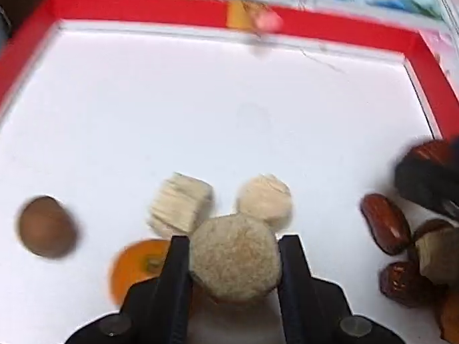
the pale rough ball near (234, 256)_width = 0.9 inches.
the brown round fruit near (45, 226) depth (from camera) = 5.7 inches.
